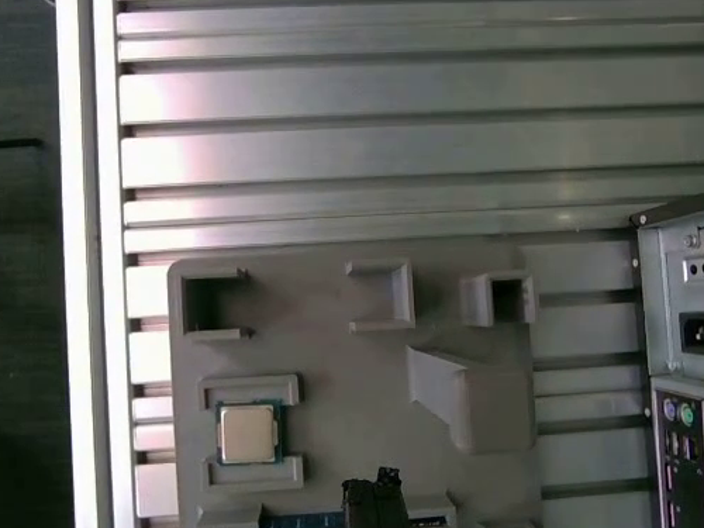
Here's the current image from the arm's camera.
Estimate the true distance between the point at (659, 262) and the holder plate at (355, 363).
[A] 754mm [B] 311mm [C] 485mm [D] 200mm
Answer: D
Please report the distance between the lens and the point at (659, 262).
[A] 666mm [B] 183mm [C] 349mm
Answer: C
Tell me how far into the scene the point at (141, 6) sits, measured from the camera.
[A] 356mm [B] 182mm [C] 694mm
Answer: A
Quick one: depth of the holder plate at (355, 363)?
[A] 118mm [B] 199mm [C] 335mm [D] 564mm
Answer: C
